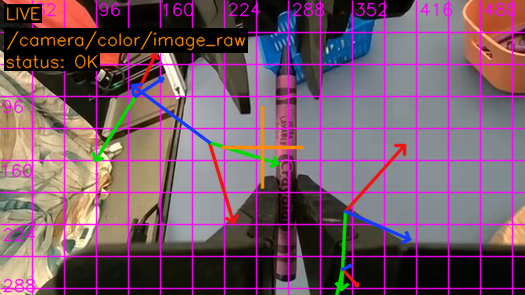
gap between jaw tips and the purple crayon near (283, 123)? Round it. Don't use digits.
Three centimetres.
